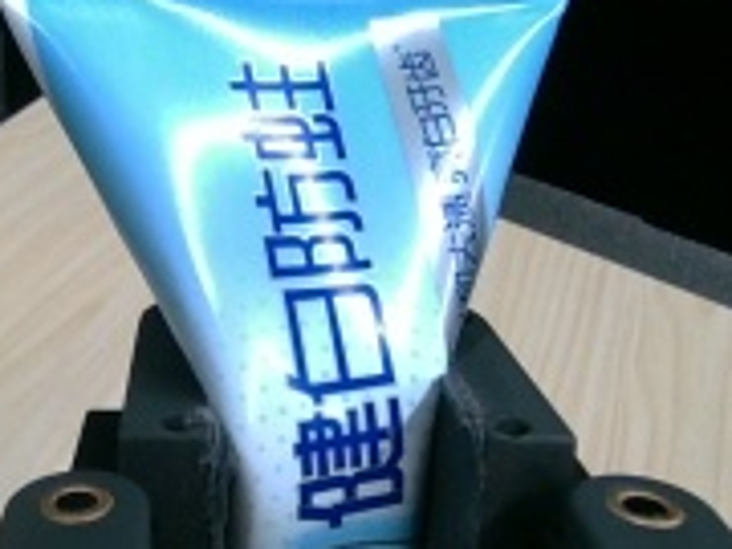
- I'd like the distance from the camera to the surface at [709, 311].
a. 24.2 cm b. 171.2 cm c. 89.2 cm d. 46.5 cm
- d. 46.5 cm
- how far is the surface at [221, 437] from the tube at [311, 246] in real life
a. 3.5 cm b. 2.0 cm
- b. 2.0 cm
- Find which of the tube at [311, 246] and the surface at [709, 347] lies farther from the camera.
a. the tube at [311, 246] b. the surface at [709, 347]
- b. the surface at [709, 347]
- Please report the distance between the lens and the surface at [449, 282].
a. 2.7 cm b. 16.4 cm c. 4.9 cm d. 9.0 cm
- d. 9.0 cm
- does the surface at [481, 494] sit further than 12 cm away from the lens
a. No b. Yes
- a. No
